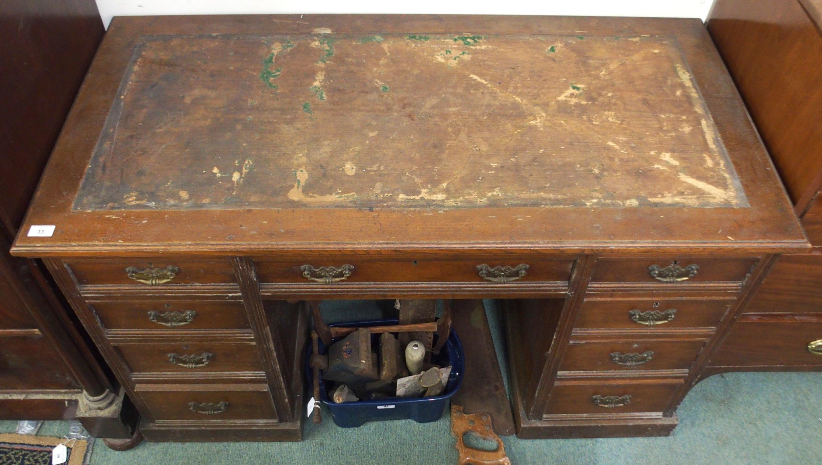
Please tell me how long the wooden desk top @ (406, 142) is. 3.9 feet, roughly.
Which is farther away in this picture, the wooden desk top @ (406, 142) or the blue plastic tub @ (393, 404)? the blue plastic tub
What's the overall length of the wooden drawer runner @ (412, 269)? Probably 1.7 feet.
